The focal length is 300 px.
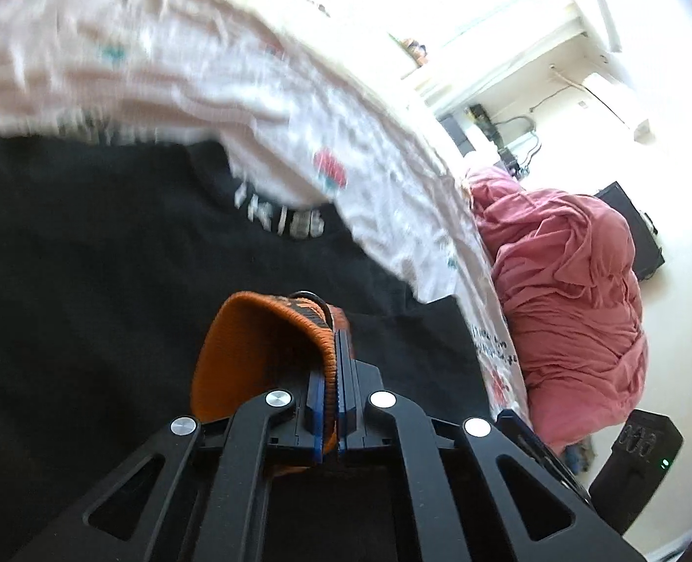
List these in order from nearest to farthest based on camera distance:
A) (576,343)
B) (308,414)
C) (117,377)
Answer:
(308,414) → (117,377) → (576,343)

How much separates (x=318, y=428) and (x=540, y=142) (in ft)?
10.78

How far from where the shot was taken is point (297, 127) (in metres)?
0.34

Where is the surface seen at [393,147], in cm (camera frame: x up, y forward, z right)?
(27.2, 57.4, 9.9)

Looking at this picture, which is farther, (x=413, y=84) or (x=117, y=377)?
(x=413, y=84)

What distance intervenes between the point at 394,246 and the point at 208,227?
0.871 feet

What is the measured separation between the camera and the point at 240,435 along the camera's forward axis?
63 millimetres

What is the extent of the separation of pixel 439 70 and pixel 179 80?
2.87 metres

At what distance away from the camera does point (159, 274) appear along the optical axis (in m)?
0.14

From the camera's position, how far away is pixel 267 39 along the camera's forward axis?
380 millimetres

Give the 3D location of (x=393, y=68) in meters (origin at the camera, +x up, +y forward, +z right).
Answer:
(1.958, 2.293, 0.475)

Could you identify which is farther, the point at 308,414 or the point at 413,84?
the point at 413,84

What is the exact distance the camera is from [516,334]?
2.285 ft

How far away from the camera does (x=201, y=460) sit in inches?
2.42

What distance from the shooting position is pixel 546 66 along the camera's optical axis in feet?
6.77

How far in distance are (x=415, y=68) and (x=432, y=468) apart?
3096mm

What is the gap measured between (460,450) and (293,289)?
165 millimetres

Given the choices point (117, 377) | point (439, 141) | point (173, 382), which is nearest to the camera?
point (117, 377)

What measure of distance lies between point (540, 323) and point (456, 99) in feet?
8.97

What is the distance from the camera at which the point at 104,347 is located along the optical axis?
0.10 metres

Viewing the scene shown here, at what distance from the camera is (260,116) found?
27.3cm

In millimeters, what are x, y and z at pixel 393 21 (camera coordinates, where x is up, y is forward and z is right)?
(2236, 1886, 454)

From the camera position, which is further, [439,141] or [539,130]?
[539,130]
